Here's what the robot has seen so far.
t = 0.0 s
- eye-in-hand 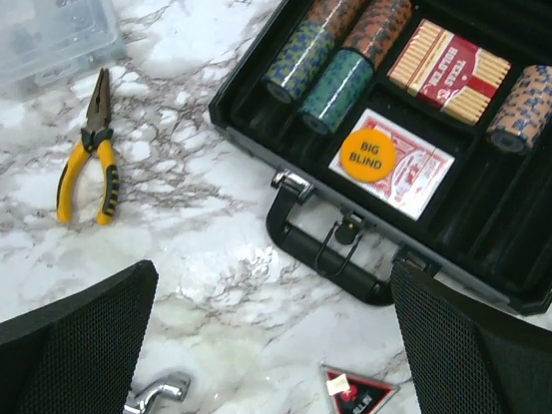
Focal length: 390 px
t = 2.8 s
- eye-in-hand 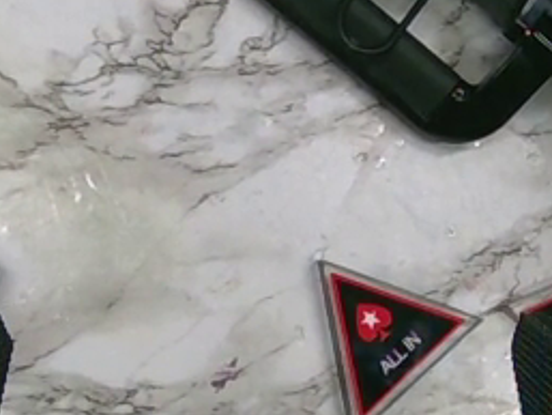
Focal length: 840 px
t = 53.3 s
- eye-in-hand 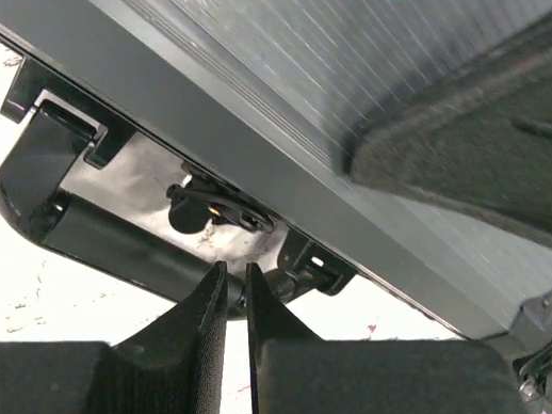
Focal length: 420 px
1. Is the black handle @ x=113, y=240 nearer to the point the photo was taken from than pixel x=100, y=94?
Nope.
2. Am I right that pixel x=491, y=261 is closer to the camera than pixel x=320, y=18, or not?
Nope.
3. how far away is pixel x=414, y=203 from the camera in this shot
Approx. 12.7 cm.
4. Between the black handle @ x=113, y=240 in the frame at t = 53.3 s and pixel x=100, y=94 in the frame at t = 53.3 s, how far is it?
Approx. 8.8 cm.
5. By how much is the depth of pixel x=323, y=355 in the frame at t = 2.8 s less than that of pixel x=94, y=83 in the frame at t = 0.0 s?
9.0 cm.
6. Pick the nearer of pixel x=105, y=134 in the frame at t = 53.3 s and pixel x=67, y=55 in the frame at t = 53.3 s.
Pixel x=67, y=55 in the frame at t = 53.3 s.
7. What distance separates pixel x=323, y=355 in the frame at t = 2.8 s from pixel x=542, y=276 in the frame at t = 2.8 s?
Approx. 10.1 cm.
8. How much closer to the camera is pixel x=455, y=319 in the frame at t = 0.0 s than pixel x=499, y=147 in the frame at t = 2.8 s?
26.4 cm.
